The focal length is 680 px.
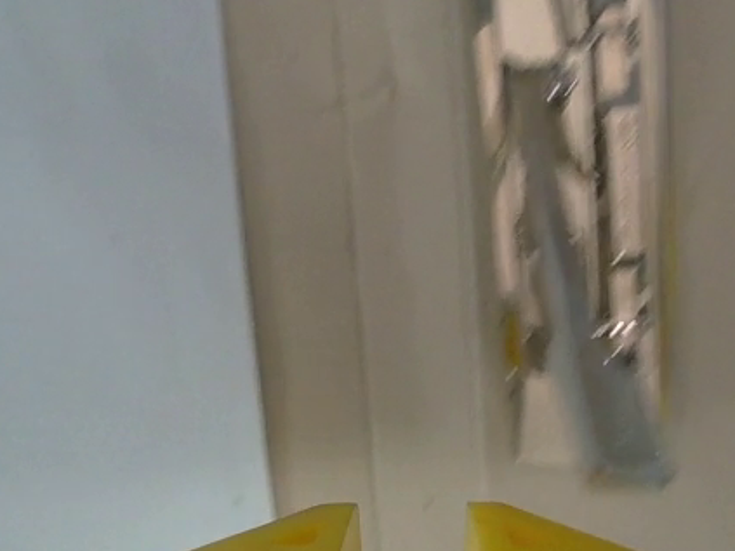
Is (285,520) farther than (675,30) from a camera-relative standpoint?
No

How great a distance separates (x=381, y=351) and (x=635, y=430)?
1.99 inches

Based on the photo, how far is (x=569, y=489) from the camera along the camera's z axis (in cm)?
12.8

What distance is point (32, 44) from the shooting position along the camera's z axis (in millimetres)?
121

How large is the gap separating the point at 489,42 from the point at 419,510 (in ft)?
0.285

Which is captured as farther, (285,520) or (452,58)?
(452,58)

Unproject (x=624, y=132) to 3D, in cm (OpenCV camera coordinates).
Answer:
(4.6, -2.6, 12.0)

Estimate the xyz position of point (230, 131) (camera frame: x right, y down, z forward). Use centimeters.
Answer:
(-2.4, -2.5, 12.2)

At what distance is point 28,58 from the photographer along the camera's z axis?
0.121 meters

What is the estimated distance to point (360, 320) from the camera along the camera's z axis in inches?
4.92

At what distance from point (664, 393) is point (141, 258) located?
0.100 metres

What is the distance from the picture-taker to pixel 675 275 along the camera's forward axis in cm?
12.3

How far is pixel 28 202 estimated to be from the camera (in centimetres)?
12.4

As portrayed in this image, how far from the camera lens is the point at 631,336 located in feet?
0.408

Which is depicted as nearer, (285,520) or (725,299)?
(285,520)

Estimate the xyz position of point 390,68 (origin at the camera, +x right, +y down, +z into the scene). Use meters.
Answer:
(0.004, -0.036, 0.120)

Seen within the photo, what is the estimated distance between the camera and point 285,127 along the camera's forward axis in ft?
0.398

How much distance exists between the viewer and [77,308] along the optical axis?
0.412 ft

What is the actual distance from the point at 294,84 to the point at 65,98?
0.040 m

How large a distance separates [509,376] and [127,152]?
0.262ft

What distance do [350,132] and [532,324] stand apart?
48mm
